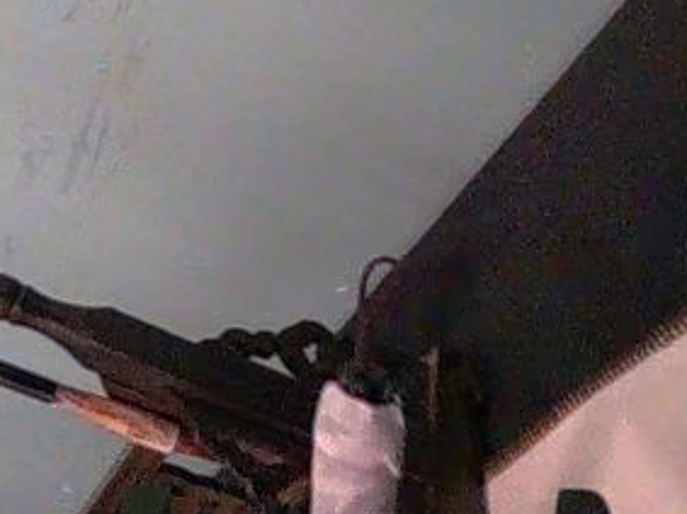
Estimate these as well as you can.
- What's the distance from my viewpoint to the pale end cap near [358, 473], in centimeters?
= 15.1
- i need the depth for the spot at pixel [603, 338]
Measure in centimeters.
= 28.5
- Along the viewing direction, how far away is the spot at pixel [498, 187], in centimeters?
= 39.3
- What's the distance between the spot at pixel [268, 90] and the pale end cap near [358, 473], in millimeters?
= 279
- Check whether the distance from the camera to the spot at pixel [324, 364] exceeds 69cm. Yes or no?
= no
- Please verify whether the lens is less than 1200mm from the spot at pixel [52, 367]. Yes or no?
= yes
